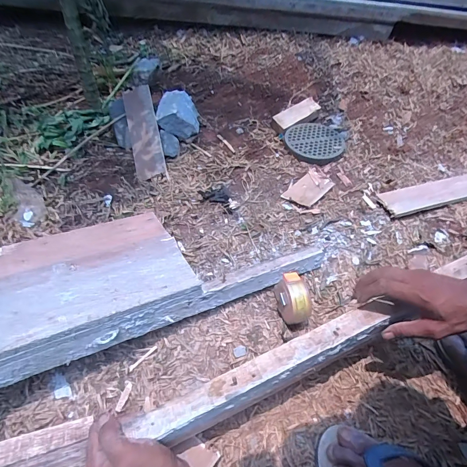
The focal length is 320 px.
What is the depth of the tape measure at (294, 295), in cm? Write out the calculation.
Edges: (287, 272), (299, 325)
Real size: about 9.3 cm
Size in pixels = sqrt((299 - 287)^2 + (325 - 272)^2) = 54 px
Distance from the camera = focal length * real size / size in pixels = 320 * 9.3 / 54 = 55.1 cm
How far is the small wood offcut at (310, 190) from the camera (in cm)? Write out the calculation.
Edges: (281, 196), (334, 184)
Real size: about 13.3 cm
Size in pixels = sqrt((334 - 281)^2 + (196 - 184)^2) = 54 px
Distance from the camera = focal length * real size / size in pixels = 320 * 13.3 / 54 = 78.8 cm
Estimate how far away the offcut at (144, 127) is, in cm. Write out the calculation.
Edges: (134, 87), (152, 177)
Real size: about 24.0 cm
Size in pixels = sqrt((152 - 134)^2 + (177 - 87)^2) = 92 px
Distance from the camera = focal length * real size / size in pixels = 320 * 24.0 / 92 = 83.5 cm
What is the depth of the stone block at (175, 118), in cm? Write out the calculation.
Edges: (180, 90), (180, 140)
Real size: about 13.7 cm
Size in pixels = 140 - 90 = 50 px
Distance from the camera = focal length * real size / size in pixels = 320 * 13.7 / 50 = 87.7 cm
